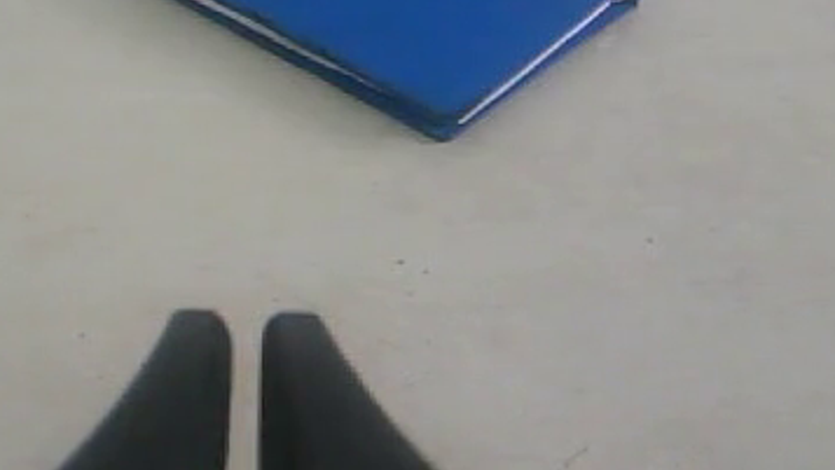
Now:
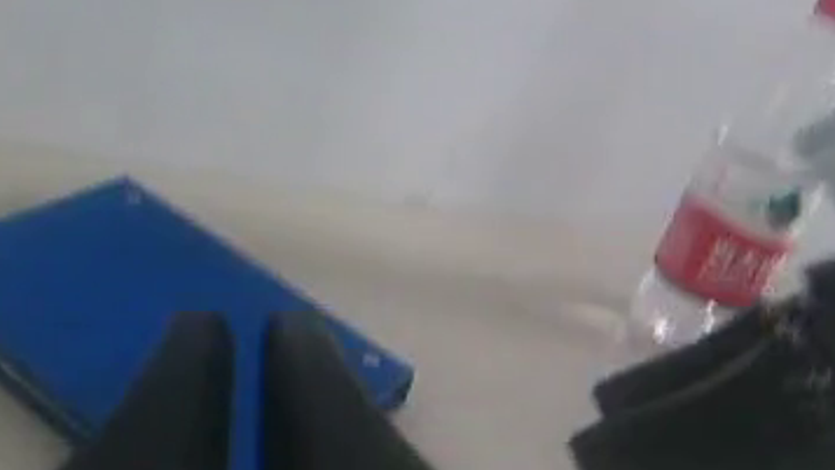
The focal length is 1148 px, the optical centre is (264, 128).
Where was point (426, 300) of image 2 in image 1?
out of view
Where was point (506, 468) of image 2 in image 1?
[755, 38]
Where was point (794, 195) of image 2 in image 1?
out of view
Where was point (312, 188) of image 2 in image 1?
out of view
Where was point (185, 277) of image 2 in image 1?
out of view
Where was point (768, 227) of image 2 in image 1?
out of view
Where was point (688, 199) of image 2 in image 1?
out of view
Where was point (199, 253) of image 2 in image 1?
out of view
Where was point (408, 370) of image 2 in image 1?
out of view
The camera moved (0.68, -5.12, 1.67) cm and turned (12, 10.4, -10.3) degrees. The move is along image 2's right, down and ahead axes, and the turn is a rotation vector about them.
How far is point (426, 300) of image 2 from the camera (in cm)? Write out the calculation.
In image 1: out of view, so can't triangulate
Depth by eye ~ 63.8 cm
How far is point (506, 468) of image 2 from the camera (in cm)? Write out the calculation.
In image 1: (755, 38)
Lens distortion: small
Without the rotation = (755, 38) rotated by (-12, -10.4, 10.3) degrees = (515, 345)
Parallax in y = 345 - 468 = -123 px
Pixels from centre = 345 - 128 = 217 px
Depth = (focal length * move down - pixels from centre * move ahead) / parallax = (1148 * (-5.12) - 217 * 1.67) / (-123) = (-5877.76 - 362.39) / (-123) = -6240.15 / (-123) = 50.7 cm
